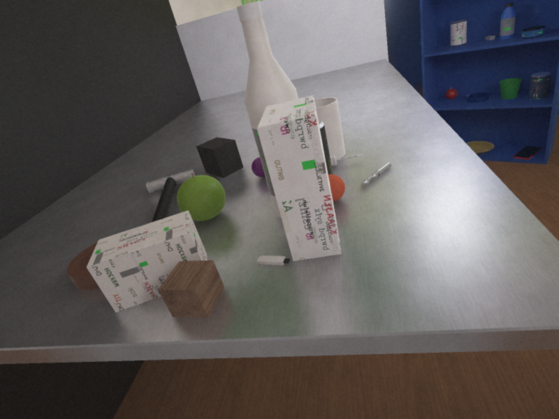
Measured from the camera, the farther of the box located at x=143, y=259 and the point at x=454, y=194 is the point at x=454, y=194.
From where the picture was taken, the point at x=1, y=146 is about 0.797 metres away.
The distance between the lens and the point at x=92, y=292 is 0.493 metres.
